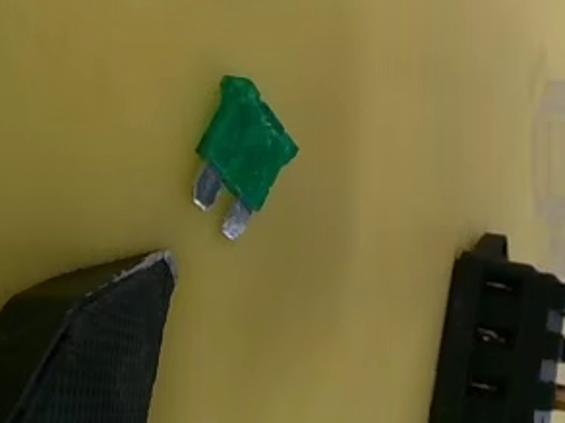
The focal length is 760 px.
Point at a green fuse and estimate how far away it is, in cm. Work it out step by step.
Position in the image: (246, 147)
Endpoints: (200, 205), (266, 105)
Size in pixels = √((266 − 200)² + (205 − 105)²) = 120 px
Actual size ≈ 1.9 cm
Distance = focal length × actual size / size in pixels = 760 × 1.9 / 120 = 12.0 cm
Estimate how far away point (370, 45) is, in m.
0.159
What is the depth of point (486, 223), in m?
0.272
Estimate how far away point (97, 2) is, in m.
0.089
